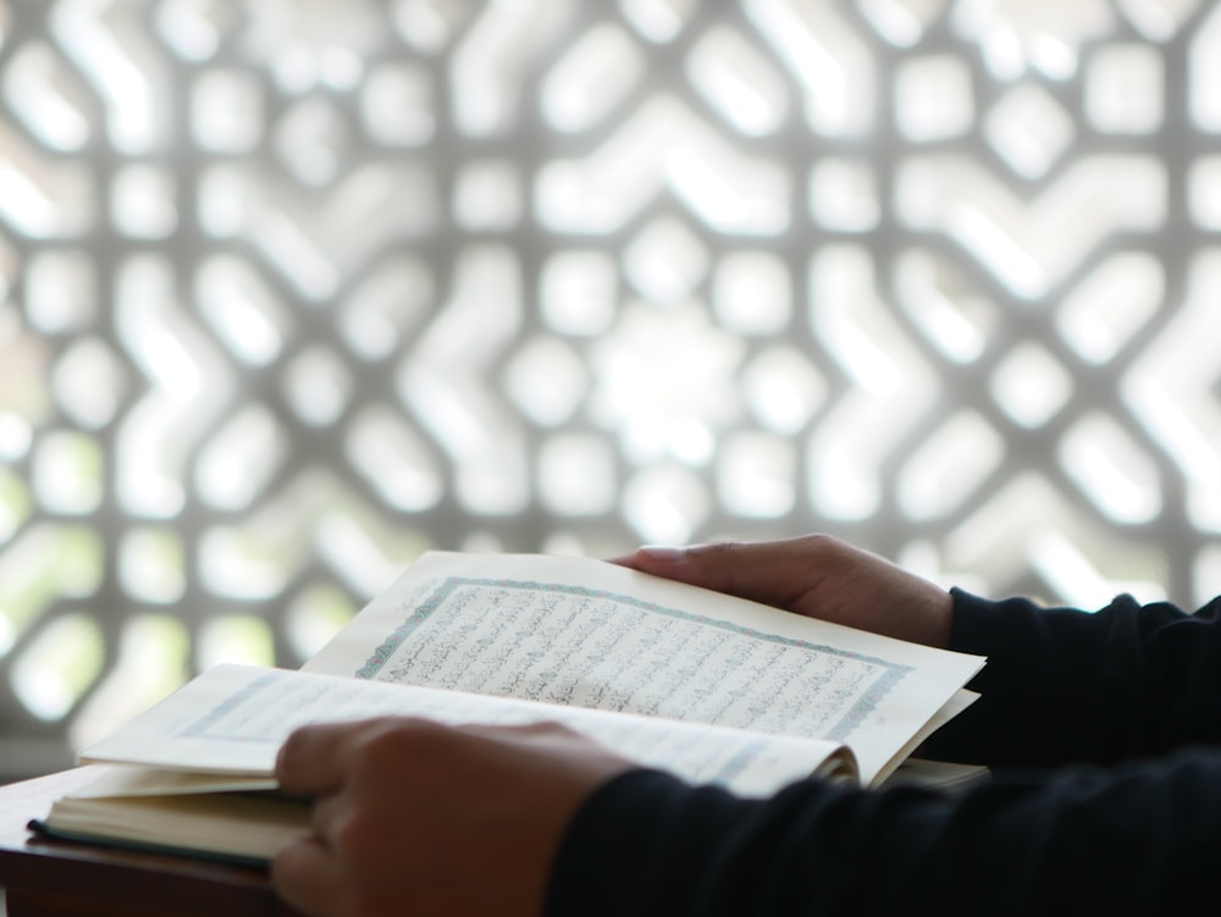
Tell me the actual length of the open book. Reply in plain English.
I'd guess 330 mm.
